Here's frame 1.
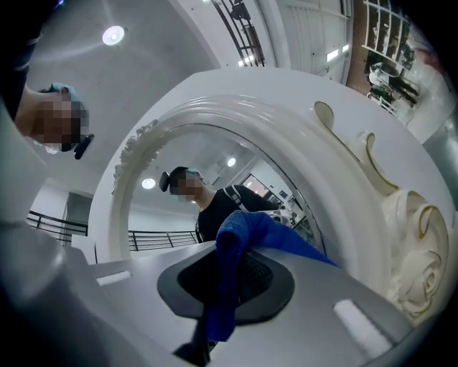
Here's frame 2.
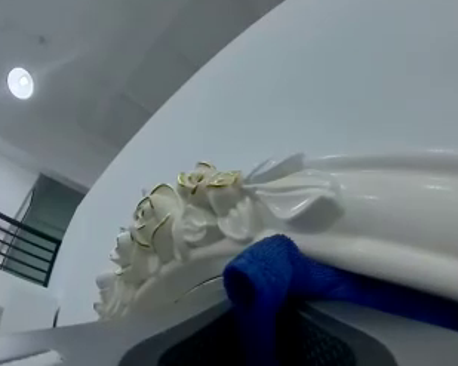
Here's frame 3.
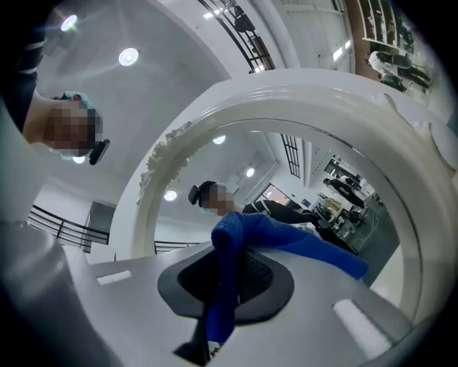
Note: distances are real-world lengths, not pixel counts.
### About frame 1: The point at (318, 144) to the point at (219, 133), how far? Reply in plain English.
~14.6 centimeters

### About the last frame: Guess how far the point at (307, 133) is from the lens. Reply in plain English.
11.2 centimeters, roughly.

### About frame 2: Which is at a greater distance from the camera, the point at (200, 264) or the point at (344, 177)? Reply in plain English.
I'd go with the point at (200, 264).

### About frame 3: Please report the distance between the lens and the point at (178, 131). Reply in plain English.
Roughly 25.8 centimeters from the viewpoint.

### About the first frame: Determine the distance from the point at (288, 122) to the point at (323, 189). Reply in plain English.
~6.9 centimeters

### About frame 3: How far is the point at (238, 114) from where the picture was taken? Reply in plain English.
Somewhere near 16.8 centimeters.

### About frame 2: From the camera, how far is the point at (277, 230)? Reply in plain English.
Around 8.8 centimeters.

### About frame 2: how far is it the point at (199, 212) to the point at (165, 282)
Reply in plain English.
About 7.6 centimeters, straight-line.

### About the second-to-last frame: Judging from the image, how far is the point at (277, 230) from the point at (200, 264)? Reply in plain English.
That's roughly 6.8 centimeters.

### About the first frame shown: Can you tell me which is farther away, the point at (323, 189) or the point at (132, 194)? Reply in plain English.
The point at (132, 194) is more distant.

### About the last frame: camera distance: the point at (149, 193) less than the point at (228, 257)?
no

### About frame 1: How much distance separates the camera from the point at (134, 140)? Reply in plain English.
Maybe 27.3 centimeters.

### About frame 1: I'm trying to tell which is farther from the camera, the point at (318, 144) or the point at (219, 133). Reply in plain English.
That would be the point at (219, 133).

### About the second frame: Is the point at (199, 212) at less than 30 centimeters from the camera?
yes

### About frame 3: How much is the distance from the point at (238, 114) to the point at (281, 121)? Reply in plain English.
Best guess: 7.7 centimeters.

